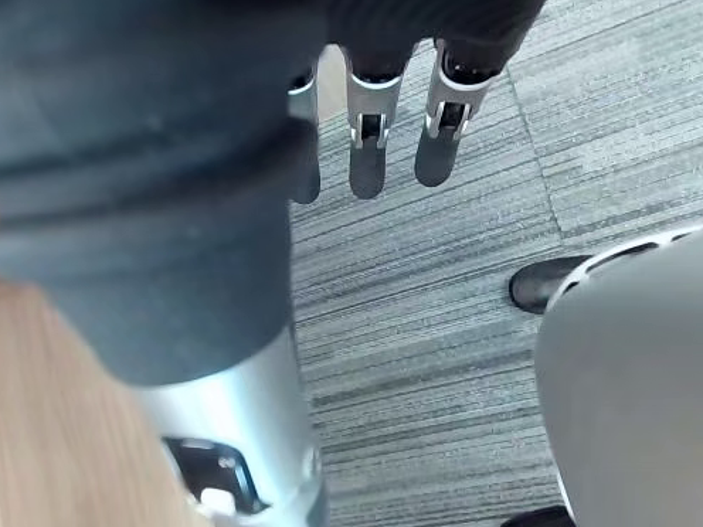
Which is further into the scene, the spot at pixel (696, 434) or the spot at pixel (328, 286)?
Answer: spot at pixel (328, 286)
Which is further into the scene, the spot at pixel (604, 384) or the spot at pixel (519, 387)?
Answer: spot at pixel (519, 387)
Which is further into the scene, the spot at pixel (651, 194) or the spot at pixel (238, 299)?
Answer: spot at pixel (651, 194)
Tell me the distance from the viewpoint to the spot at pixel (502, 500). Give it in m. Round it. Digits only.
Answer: 0.55
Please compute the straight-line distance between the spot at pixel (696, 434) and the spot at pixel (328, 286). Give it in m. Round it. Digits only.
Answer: 0.52
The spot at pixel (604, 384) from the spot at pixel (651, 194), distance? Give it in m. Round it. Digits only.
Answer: 0.49
